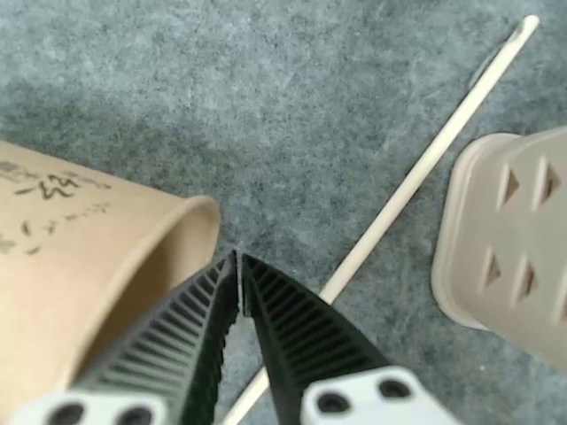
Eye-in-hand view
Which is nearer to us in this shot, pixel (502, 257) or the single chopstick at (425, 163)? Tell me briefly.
Of pixel (502, 257) and the single chopstick at (425, 163), the lower depth value goes to pixel (502, 257).

